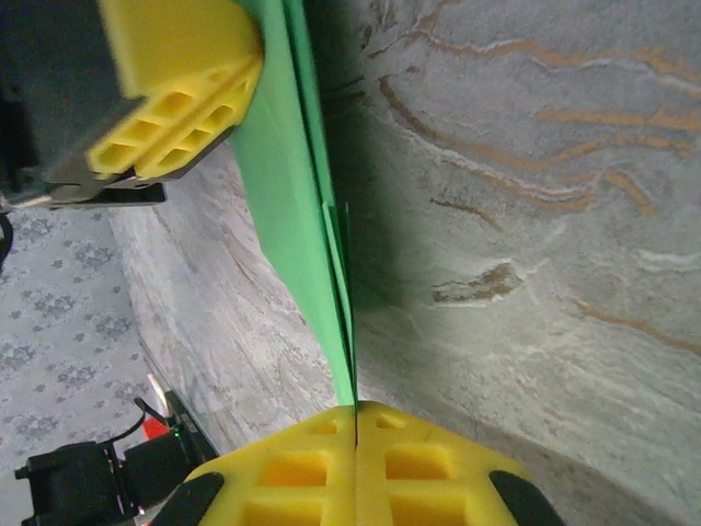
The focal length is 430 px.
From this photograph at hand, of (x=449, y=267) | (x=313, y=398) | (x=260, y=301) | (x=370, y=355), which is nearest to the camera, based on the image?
(x=449, y=267)

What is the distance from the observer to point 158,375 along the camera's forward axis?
0.600 m

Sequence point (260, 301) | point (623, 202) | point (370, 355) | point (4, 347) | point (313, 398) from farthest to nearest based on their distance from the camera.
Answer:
1. point (4, 347)
2. point (260, 301)
3. point (313, 398)
4. point (370, 355)
5. point (623, 202)

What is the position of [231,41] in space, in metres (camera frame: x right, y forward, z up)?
(-0.029, 0.104, 0.054)

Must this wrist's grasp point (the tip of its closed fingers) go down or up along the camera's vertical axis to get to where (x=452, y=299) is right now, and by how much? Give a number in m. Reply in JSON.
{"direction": "up", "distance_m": 0.027}

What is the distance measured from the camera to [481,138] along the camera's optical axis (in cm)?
7.9

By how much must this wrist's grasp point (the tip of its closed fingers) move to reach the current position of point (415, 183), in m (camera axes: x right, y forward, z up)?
(0.013, 0.002, 0.053)

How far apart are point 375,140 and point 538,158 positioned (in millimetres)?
43

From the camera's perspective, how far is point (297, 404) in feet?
0.618

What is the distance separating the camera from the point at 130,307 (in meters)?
0.675

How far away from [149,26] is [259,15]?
0.026 m

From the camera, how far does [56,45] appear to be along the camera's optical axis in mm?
101

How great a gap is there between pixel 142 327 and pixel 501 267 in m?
0.617

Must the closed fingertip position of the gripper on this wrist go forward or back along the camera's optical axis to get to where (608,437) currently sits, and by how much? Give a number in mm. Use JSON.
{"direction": "back", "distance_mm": 21}

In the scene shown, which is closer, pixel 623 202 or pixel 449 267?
pixel 623 202

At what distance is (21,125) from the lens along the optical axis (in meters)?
0.122

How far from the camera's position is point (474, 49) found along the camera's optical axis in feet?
0.246

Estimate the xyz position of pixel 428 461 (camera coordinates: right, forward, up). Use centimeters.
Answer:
(1.3, 7.2, -3.3)

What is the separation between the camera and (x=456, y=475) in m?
0.065

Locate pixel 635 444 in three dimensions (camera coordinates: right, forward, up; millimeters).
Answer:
(46, 69, -29)

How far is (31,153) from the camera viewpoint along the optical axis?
122mm

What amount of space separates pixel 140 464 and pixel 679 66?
479mm

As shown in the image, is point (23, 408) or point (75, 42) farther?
point (23, 408)

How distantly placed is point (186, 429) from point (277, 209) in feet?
1.267

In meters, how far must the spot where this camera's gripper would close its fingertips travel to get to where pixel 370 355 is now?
0.036

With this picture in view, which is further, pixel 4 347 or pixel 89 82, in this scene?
pixel 4 347

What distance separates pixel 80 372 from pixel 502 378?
0.724 metres
